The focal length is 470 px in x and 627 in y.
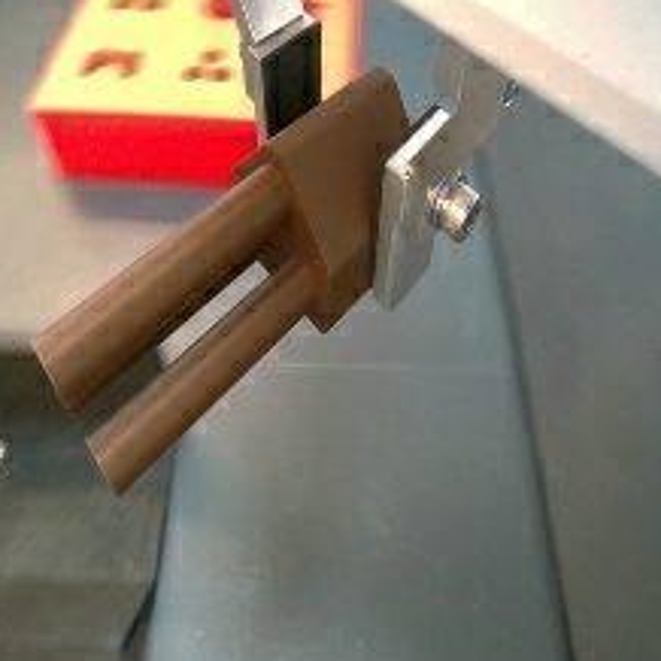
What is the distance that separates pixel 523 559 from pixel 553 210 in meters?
0.17

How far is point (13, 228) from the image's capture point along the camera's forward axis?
342mm

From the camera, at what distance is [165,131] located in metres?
0.33

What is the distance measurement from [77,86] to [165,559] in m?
0.26

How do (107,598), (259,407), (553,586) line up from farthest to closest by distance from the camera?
(259,407)
(553,586)
(107,598)

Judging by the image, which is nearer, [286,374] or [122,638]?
[122,638]

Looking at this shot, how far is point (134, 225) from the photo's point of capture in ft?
1.14

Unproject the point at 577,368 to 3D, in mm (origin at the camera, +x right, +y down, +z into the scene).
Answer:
(139, 16, 268)

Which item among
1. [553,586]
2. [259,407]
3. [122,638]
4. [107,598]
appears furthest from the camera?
[259,407]

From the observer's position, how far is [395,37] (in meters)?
0.46

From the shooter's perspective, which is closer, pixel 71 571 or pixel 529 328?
pixel 71 571

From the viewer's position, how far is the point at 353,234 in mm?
116

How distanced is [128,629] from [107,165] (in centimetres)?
25.9

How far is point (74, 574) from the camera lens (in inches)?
9.27

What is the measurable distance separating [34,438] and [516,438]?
279mm

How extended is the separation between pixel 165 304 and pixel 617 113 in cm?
8.4

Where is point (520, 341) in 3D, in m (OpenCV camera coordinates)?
(0.120, 0.005, 0.303)

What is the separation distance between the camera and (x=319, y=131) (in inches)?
4.43

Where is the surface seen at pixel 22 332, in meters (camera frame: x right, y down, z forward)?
(-0.202, 0.001, 0.304)

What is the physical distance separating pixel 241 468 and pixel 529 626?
0.16m

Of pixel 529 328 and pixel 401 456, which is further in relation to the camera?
pixel 529 328

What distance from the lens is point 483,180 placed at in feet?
1.22

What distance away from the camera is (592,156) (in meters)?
0.30
